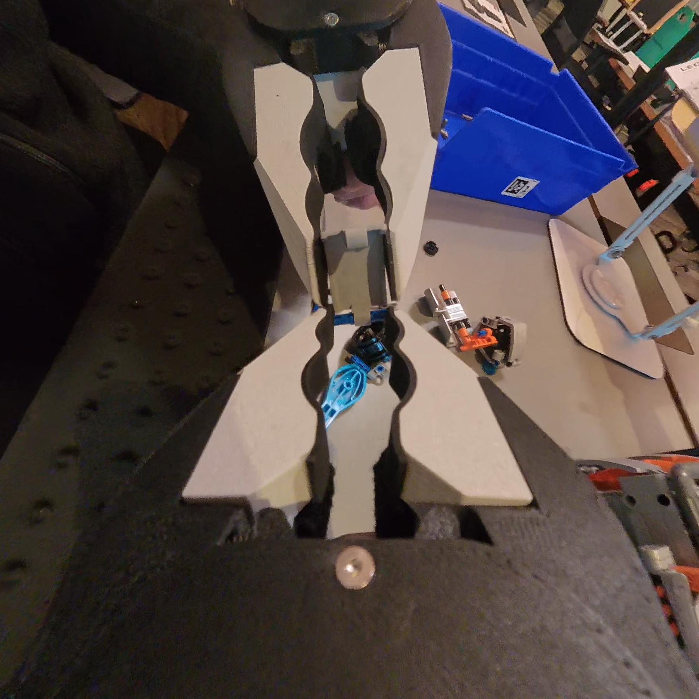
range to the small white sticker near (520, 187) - 41.4 centimeters
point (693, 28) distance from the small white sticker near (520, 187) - 83.5 centimeters
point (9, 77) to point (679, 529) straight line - 37.6 centimeters
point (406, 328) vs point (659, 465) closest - point (406, 328)
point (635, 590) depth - 5.1 centimeters
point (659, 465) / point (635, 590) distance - 19.9 centimeters
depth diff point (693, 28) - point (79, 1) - 48.6 centimeters
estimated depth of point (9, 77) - 14.7 centimeters
